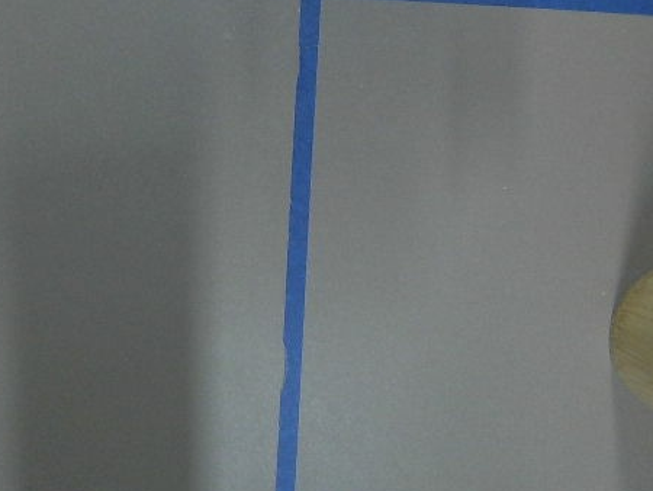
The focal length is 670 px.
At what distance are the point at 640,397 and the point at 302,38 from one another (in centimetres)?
25.0

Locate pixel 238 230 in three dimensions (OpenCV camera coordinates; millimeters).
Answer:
(-45, -8, 343)

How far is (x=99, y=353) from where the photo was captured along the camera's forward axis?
0.35 metres

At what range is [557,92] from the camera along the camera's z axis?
1.114 feet

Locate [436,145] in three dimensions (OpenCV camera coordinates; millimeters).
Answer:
(56, -51, 341)

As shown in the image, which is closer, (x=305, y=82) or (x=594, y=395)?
(x=305, y=82)

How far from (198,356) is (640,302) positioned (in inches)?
8.81

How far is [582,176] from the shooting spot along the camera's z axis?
34.5 centimetres

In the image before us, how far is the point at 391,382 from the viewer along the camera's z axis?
354 millimetres

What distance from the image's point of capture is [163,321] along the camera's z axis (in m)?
0.35

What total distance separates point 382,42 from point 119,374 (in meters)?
0.22

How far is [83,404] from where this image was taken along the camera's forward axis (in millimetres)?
350

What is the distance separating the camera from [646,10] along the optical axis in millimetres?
336

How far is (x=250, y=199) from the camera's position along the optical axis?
0.34m

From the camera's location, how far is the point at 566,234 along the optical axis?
1.142 ft

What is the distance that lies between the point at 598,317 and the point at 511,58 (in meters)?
0.14

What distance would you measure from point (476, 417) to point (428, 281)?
0.08 metres

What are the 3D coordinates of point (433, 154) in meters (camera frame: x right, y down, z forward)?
(0.055, -0.047, 0.341)

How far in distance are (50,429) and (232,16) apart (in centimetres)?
23.0

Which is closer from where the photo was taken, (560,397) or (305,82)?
(305,82)
